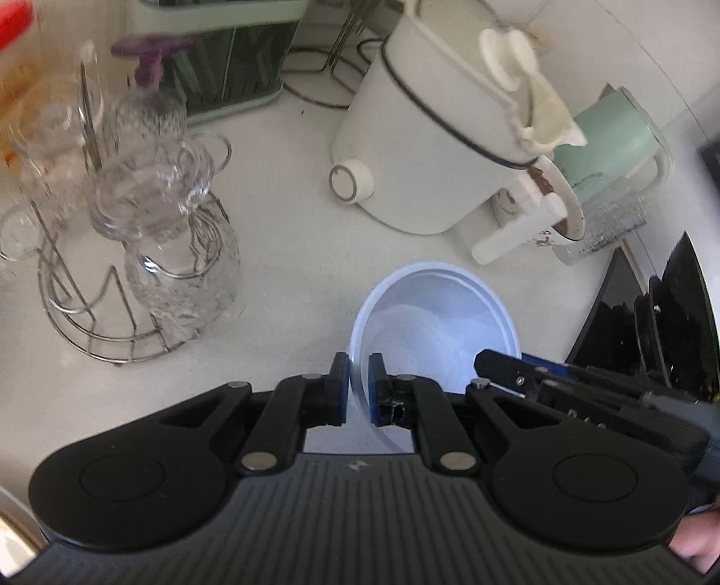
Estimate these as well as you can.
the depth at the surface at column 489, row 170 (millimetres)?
Approx. 235 millimetres

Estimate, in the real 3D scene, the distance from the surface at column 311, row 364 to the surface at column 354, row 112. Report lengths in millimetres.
Approx. 216 millimetres

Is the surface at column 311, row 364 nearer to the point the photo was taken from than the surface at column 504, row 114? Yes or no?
No

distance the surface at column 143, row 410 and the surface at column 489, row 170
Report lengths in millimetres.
Approx. 305 millimetres

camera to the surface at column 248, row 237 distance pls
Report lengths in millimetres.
Approx. 264 millimetres

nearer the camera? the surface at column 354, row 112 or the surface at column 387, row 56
The surface at column 387, row 56

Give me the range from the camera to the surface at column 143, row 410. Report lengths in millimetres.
Approx. 184 millimetres

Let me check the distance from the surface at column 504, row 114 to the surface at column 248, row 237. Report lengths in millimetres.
Approx. 213 millimetres

